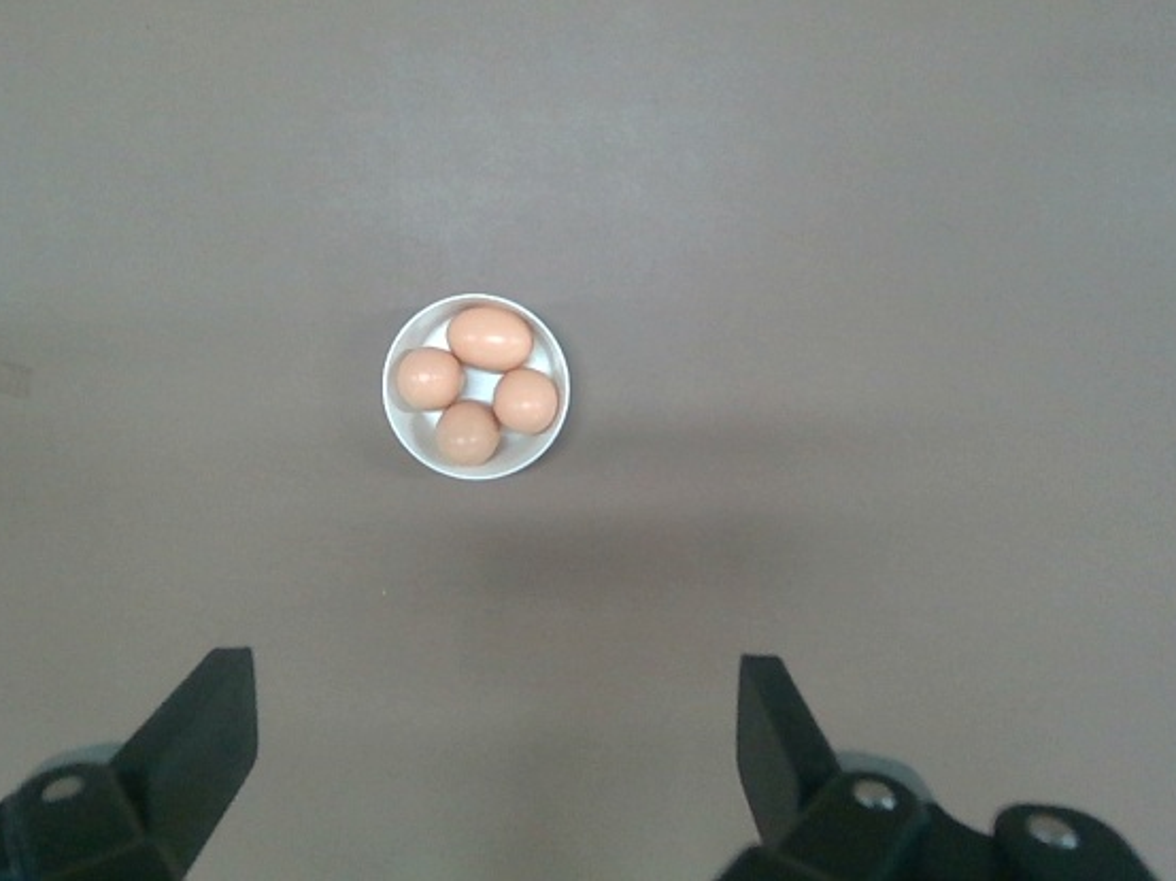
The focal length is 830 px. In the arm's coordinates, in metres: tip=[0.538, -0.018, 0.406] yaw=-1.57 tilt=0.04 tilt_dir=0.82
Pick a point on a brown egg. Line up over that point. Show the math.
Brown egg: pixel (526, 396)
Where the gripper would land: (551, 416)
Gap right in the picture ≈ -0.015 m
Gap up in the picture ≈ 0.013 m
Picture right, in the arm's axes = (cos(yaw), sin(yaw)) = (cos(-1.57), sin(-1.57)) = (0.001, -1.000)
Picture up, in the arm's axes = (-sin(yaw), cos(yaw)) = (1.000, 0.001)
Move = gap right * picture right + gap up * picture up = -0.015 * (0.001, -1.000) + 0.013 * (1.000, 0.001) = (0.013, 0.015) m
Goal = tip + move = (0.538, -0.018) + (0.013, 0.015) = (0.551, -0.003) m
Length of the move = sqrt(0.013^2 + 0.015^2) = 0.01985 m
Lined up already (within 0.02 m)? 0.01985 < 0.02, so yes
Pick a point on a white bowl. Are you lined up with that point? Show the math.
White bowl: pixel (413, 428)
Where the gripper would land: (551, 416)
Gap right in the picture ≈ -0.090 m
Gap up in the picture ≈ -0.009 m
Picture right, in the arm's axes = (cos(yaw), sin(yaw)) = (cos(-1.57), sin(-1.57)) = (0.001, -1.000)
Picture up, in the arm's axes = (-sin(yaw), cos(yaw)) = (1.000, 0.001)
Move = gap right * picture right + gap up * picture up = -0.090 * (0.001, -1.000) + (-0.009) * (1.000, 0.001) = (-0.009, 0.090) m
Goal = tip + move = (0.538, -0.018) + (-0.009, 0.090) = (0.529, 0.072) m
Length of the move = sqrt((-0.009)^2 + 0.090^2) = 0.090 m
Lined up (within 0.02 m)? 0.090 >= 0.02, so no
